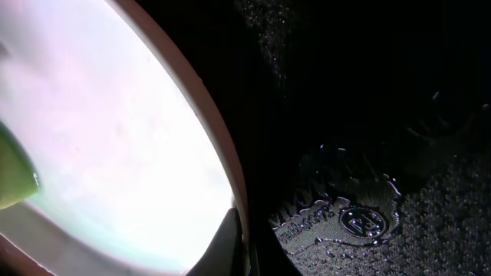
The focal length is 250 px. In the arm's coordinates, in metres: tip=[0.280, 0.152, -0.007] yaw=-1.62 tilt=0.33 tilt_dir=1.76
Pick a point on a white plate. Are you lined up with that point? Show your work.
White plate: at (110, 114)
Going straight down, the gripper lands at: (248, 215)
Error right in the image ≈ -0.060 m
Error up in the image ≈ 0.035 m
Image right, in the arm's axes = (cos(yaw), sin(yaw)) = (cos(-1.62), sin(-1.62)) = (-0.049, -0.999)
Image up, in the arm's axes = (-sin(yaw), cos(yaw)) = (0.999, -0.049)
Move = error right × image right + error up × image up = -0.060 × (-0.049, -0.999) + 0.035 × (0.999, -0.049) = (0.038, 0.058) m
New position = tip + move = (0.280, 0.152) + (0.038, 0.058) = (0.318, 0.210) m
Length of the move = √(0.038² + 0.058²) = 0.069 m
Lined up (within 0.02 m)? 0.069 ≥ 0.02, so no
